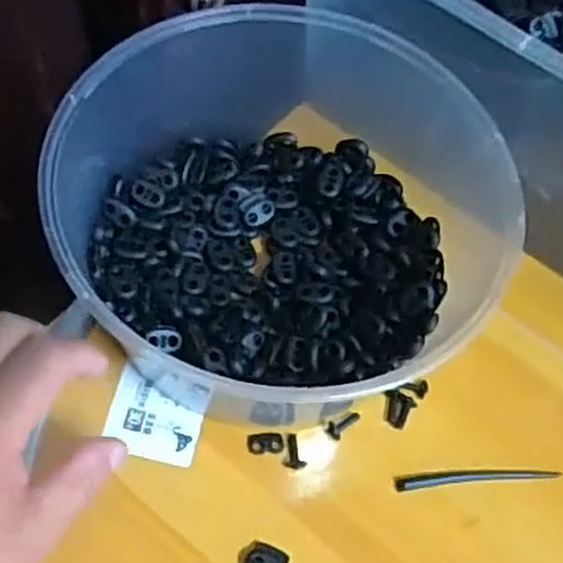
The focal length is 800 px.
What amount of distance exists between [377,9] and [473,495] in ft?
0.90

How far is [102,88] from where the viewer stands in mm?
419

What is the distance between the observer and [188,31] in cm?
45.7

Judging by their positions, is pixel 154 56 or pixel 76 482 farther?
pixel 154 56

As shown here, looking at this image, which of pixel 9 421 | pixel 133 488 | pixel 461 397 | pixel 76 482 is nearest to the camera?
pixel 9 421

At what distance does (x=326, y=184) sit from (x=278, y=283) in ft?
0.23

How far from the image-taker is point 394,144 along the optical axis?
0.49 m

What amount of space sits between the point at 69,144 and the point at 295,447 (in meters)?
0.19

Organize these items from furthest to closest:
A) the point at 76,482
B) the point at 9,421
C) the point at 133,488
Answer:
the point at 133,488, the point at 76,482, the point at 9,421

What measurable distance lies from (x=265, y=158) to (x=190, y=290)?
109mm

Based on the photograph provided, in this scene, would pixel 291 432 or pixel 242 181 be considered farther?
pixel 242 181

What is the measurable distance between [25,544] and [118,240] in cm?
17.9

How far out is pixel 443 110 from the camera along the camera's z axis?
448mm

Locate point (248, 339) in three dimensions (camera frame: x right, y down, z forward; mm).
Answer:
(-17, 31, 422)

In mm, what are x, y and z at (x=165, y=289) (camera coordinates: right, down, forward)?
(-63, 4, 434)

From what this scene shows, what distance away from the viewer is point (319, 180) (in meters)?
0.49

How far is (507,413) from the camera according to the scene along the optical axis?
451 millimetres

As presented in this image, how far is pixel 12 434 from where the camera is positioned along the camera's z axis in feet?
1.02

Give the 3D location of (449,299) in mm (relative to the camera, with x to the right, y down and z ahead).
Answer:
(89, 10, 436)

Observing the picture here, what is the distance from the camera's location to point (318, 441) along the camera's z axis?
42.6 cm

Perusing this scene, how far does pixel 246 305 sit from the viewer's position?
1.486 ft

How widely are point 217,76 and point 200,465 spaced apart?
0.23 metres
